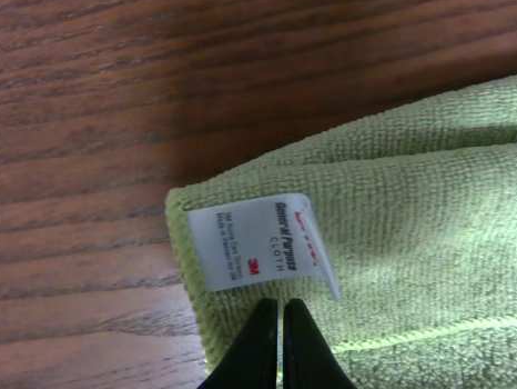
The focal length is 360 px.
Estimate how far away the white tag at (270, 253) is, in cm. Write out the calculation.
Physical size ≈ 2.6 cm
Edges: (202, 266), (322, 244)
Size in pixels = √((322 - 202)² + (266 - 244)²) = 122 px
Distance from the camera = focal length · physical size / size in pixels = 360 · 2.6 / 122 = 7.7 cm
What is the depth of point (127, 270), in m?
0.120
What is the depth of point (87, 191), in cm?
11.5
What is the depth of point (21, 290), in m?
0.121
